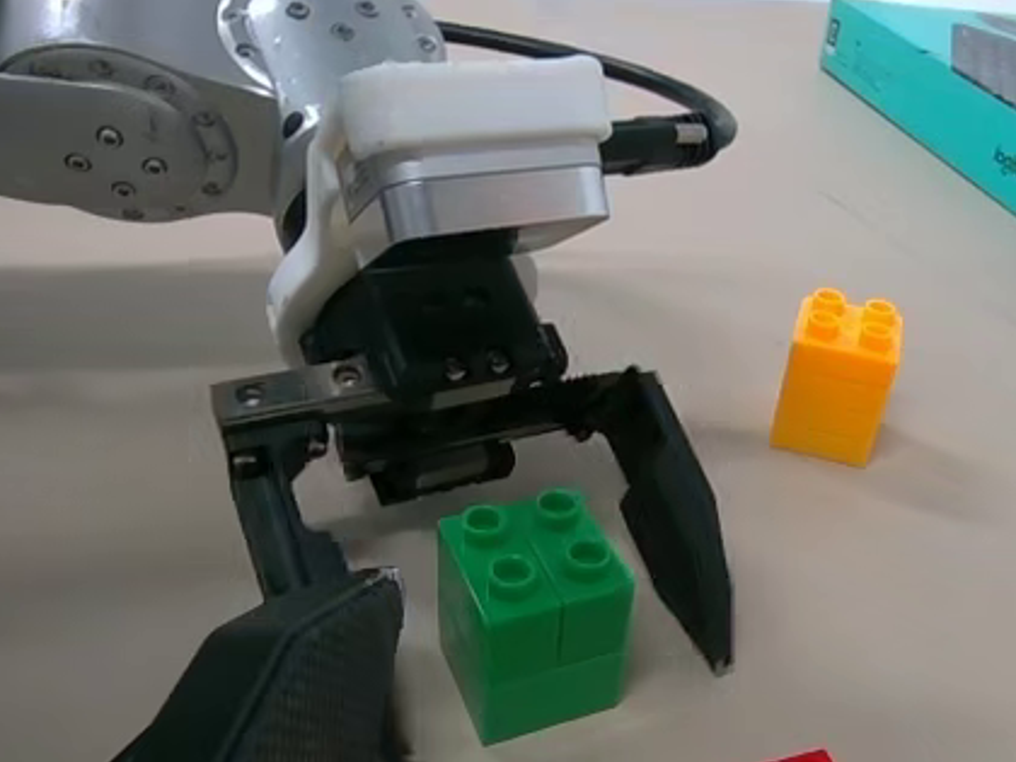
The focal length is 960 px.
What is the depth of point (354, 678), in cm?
8.6
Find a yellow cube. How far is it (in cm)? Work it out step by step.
Position in the image: (843, 361)
Edges: (821, 455), (856, 306)
Span in pixels = sqrt((856 - 821)^2 + (455 - 306)^2) = 153 px
Physical span: about 4.5 cm
Depth = focal length * physical span / span in pixels = 960 * 4.5 / 153 = 28.2 cm
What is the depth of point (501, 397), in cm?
21.4
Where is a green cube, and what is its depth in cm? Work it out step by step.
Position in the image: (533, 579)
Edges: (506, 507), (568, 716)
Span in pixels = sqrt((568 - 506)^2 + (716 - 507)^2) = 218 px
Physical span: about 4.4 cm
Depth = focal length * physical span / span in pixels = 960 * 4.4 / 218 = 19.4 cm
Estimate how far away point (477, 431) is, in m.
0.221
